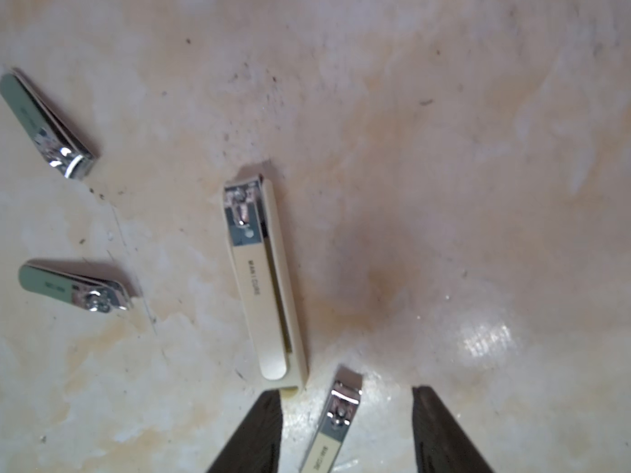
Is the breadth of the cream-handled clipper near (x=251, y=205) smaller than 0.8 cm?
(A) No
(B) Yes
(A) No
